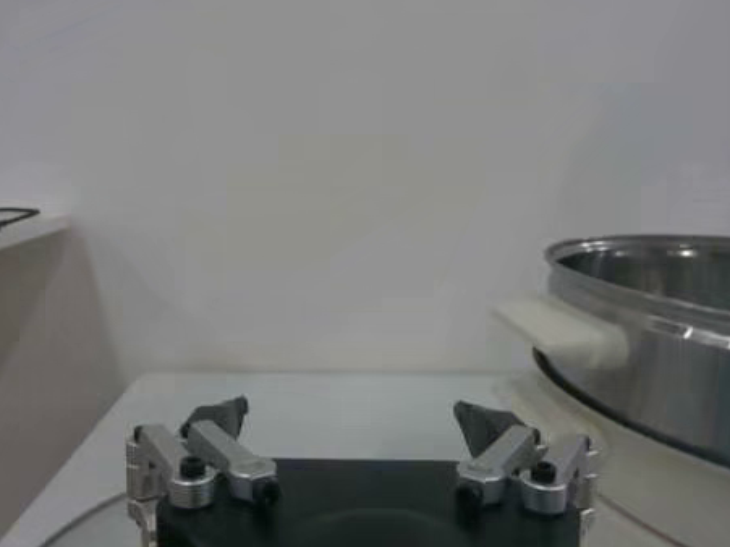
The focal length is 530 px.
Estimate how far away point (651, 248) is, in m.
0.440
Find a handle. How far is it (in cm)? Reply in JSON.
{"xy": [580, 339], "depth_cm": 28.0}
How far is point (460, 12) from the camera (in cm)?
60.5
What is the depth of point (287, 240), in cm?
66.5
